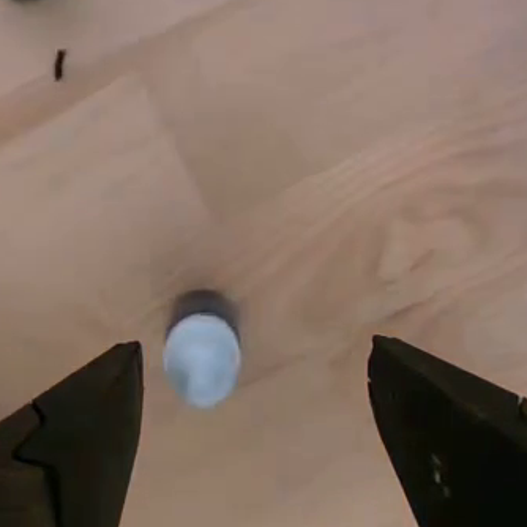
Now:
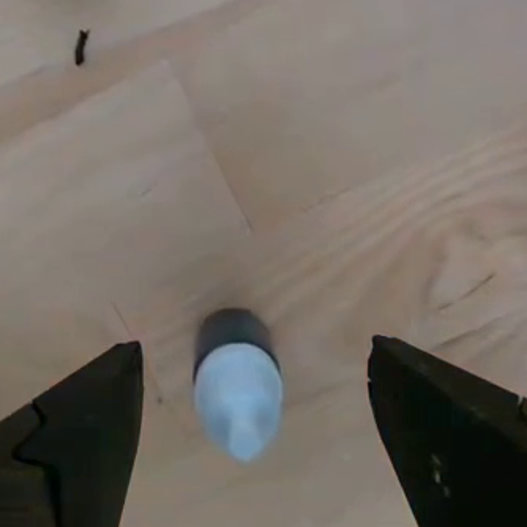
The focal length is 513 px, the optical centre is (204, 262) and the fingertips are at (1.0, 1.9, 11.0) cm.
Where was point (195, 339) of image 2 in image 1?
[167, 318]
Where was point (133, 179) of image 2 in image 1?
[109, 179]
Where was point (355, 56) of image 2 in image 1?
[302, 61]
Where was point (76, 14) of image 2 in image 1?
[54, 35]
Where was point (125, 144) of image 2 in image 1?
[101, 148]
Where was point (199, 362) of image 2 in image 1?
[168, 333]
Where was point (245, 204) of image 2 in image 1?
[208, 197]
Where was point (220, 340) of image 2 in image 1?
[188, 315]
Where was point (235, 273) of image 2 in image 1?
[202, 259]
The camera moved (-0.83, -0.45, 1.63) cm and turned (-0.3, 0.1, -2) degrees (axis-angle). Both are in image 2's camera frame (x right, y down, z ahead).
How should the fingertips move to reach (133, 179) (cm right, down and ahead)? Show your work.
In image 1: (109, 179)
Lens distortion: small
With the camera's turn undone = (109, 179) rotated by (0.3, -0.1, 2) degrees = (111, 173)
Parallax in x = 111 - 133 = -22 px
Pixels from centre = 111 - 204 = -93 px
Depth = (focal length × move right - pixels from centre × move ahead) / parallax = (513 × (-0.83) - (-93) × 1.63) / (-22) = (-425.79 - (-151.59)) / (-22) = -274.2 / (-22) = 12.5 cm
Right of the camera = (x - centre x) × depth / focal length = (133 - 204) × 12.5 / 513 = -1.7 cm
Down from the camera = (y - centre y) × depth / focal length = (179 - 262) × 12.5 / 513 = -2.0 cm
Offset = (right, down, depth) - fingertips = (-1.7, -2.0, 12.5) - (1.0, 1.9, 11.0) = (-2.7, -3.9, 1.5) cm
Between the fingers? no
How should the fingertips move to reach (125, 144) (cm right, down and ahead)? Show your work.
In image 1: (101, 148)
Lens distortion: small
With the camera's turn undone = (101, 148) rotated by (0.3, -0.1, 2) degrees = (104, 142)
Parallax in x = 104 - 125 = -21 px
Pixels from centre = 104 - 204 = -100 px
Depth = (focal length × move right - pixels from centre × move ahead) / parallax = (513 × (-0.83) - (-100) × 1.63) / (-21) = (-425.79 - (-163)) / (-21) = -262.79 / (-21) = 12.5 cm
Right of the camera = (x - centre x) × depth / focal length = (125 - 204) × 12.5 / 513 = -1.9 cm
Down from the camera = (y - centre y) × depth / focal length = (144 - 262) × 12.5 / 513 = -2.9 cm
Offset = (right, down, depth) - fingertips = (-1.9, -2.9, 12.5) - (1.0, 1.9, 11.0) = (-2.9, -4.8, 1.5) cm
Between the fingers? no
